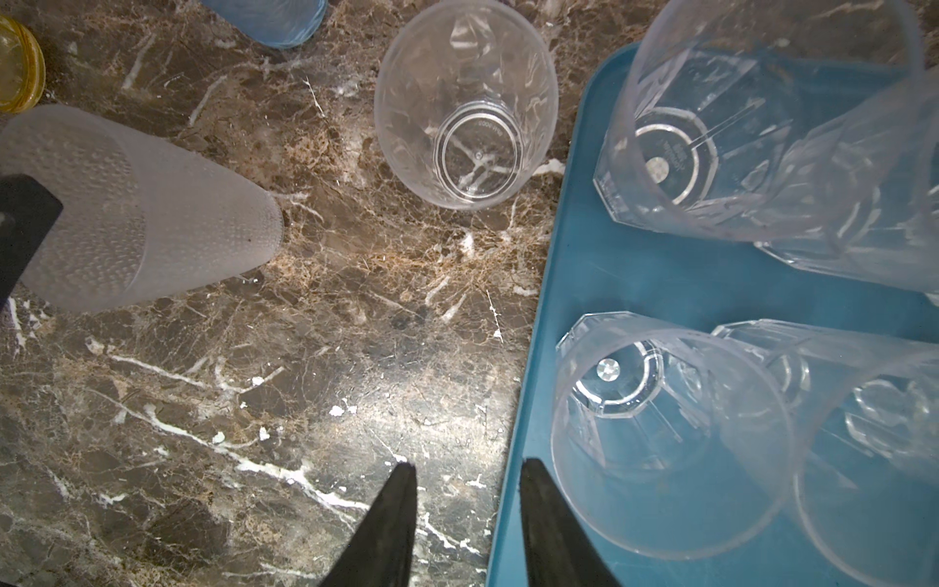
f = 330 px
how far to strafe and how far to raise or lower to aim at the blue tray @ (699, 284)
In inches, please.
5.4 inches right / 0.1 inches up

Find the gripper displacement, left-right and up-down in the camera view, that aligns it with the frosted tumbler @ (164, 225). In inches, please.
5.0 inches left / 2.0 inches up

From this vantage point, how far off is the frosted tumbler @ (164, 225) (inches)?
5.3 inches

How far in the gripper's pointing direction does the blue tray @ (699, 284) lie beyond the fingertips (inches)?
4.6 inches

